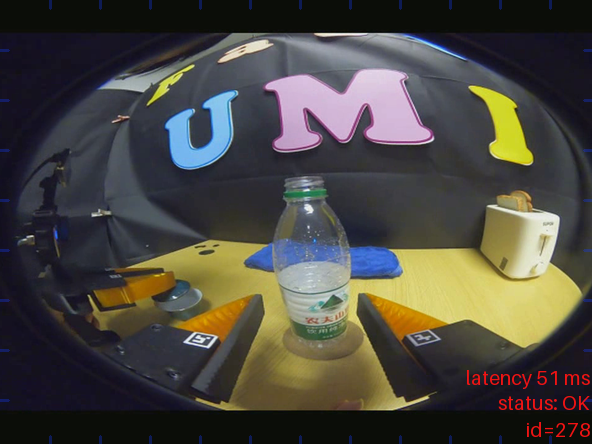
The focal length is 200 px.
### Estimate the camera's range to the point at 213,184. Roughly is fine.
~66cm

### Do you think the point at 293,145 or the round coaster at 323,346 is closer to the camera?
the round coaster at 323,346

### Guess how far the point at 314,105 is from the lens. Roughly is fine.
~49cm

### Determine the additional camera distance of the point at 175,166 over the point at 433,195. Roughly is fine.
~16cm

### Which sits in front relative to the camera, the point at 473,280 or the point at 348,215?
the point at 473,280

